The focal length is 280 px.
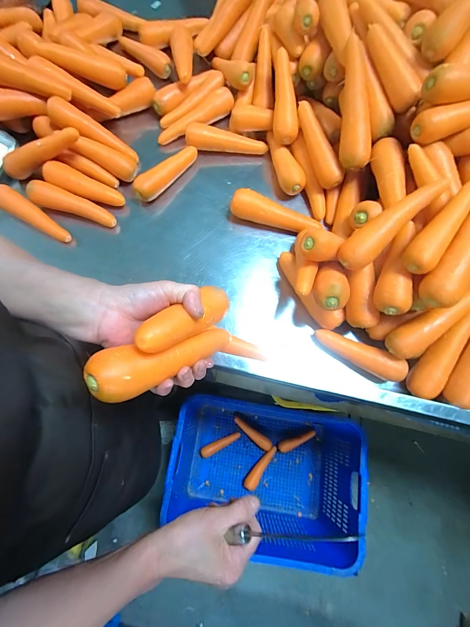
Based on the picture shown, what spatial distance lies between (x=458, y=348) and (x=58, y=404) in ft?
1.768

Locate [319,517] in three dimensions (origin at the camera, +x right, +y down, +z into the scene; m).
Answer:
(0.298, 0.741, 1.038)

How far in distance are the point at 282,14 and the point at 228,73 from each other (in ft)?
0.495

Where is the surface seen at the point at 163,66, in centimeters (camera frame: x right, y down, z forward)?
(-17.0, -57.3, 66.2)

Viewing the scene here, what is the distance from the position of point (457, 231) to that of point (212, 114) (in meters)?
0.522

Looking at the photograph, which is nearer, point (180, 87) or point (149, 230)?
point (149, 230)

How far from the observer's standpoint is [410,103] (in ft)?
1.581

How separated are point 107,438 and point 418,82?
70.5 cm

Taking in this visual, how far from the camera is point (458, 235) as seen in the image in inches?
15.56

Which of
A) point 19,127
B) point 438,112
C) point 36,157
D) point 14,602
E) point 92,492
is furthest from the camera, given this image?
point 19,127

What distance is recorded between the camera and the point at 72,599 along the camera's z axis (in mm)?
244

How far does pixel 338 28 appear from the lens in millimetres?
538

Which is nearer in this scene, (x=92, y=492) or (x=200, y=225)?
(x=92, y=492)

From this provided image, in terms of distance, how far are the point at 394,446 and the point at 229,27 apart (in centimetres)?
138.1

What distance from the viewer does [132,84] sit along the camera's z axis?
0.611 meters

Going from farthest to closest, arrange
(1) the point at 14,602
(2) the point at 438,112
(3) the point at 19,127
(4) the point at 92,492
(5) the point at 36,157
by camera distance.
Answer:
1. (3) the point at 19,127
2. (5) the point at 36,157
3. (2) the point at 438,112
4. (4) the point at 92,492
5. (1) the point at 14,602

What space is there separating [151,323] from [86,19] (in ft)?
2.844

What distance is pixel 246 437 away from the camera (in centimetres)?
113.7

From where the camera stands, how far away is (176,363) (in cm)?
28.2

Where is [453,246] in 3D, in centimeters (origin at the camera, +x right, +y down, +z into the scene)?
(28.5, -8.8, 39.3)

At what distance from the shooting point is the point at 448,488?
1175 millimetres

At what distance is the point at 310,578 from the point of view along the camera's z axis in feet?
3.246

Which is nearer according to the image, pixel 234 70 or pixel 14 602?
pixel 14 602
